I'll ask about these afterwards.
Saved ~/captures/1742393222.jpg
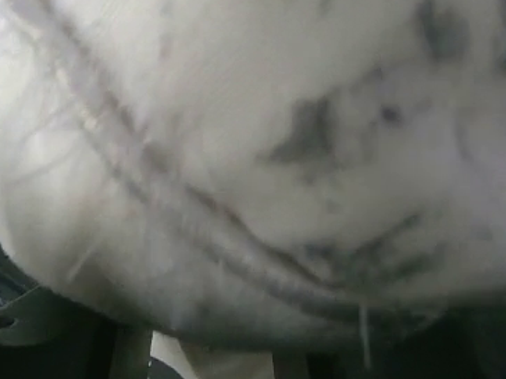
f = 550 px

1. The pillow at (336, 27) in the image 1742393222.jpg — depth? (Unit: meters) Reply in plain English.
The camera is 0.056 metres from the pillow at (336, 27) in the image 1742393222.jpg.
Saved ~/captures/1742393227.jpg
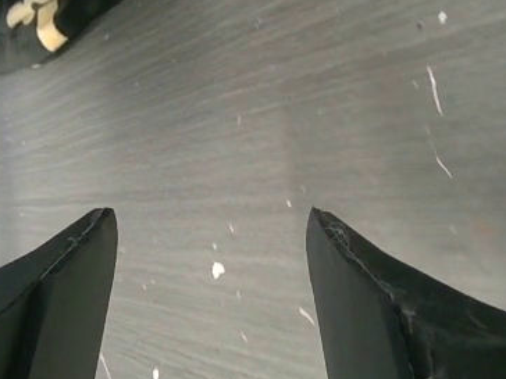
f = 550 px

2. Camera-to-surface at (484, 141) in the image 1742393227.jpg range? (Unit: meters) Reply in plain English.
Roughly 0.180 metres.
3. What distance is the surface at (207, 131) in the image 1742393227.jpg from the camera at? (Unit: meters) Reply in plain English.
About 0.291 metres from the camera.
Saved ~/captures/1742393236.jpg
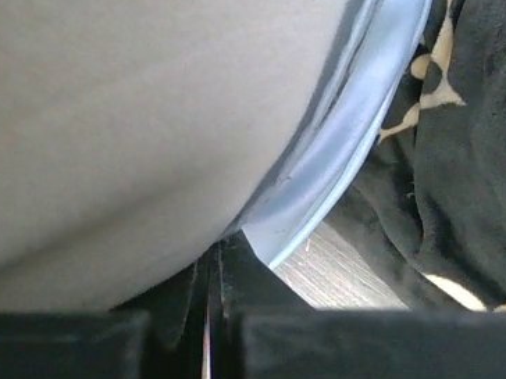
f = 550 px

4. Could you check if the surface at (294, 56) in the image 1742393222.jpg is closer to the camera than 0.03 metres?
No.
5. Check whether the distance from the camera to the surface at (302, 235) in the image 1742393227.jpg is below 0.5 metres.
Yes.
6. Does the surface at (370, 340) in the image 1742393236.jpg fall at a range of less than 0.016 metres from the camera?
No.
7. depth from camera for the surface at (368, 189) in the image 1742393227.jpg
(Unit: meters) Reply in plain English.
The surface at (368, 189) in the image 1742393227.jpg sits about 0.216 metres away.
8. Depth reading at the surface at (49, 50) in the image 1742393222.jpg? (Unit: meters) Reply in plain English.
0.063 metres, roughly.
